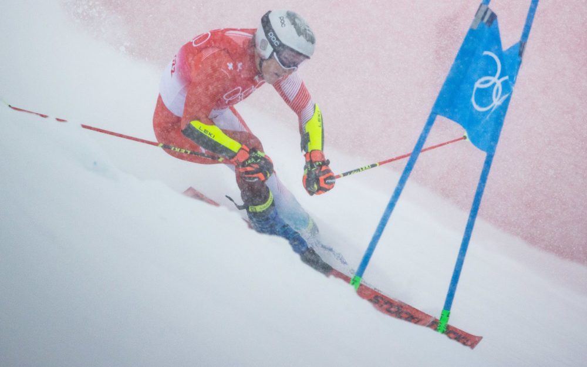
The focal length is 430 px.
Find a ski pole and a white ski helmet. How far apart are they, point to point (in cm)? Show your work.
Ski pole: pixel (397, 158), depth ≈ 214.0 cm
White ski helmet: pixel (284, 38), depth ≈ 166.3 cm
Difference in the image plane ≈ 70.8 cm
Depth difference = 214.0 - 166.3 = 47.7 cm
Straight-line distance = √(difference in the image plane² + depth difference²) = √(70.8² + 47.7²) = 85.4 cm
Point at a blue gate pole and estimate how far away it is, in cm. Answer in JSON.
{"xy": [465, 242], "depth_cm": 191.4}
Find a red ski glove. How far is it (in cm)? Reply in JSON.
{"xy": [317, 174], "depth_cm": 208.6}
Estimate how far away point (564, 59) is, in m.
2.888
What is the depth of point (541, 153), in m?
2.917
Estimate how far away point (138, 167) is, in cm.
272.3
